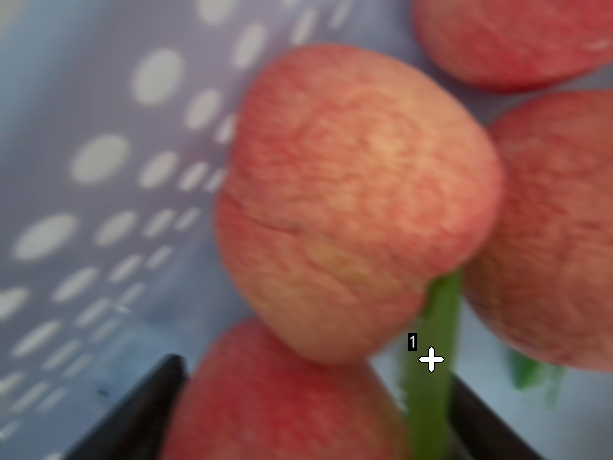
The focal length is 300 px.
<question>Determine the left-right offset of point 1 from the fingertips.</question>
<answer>0.03 meters right</answer>
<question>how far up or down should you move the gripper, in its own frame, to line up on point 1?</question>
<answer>0.03 meters up</answer>
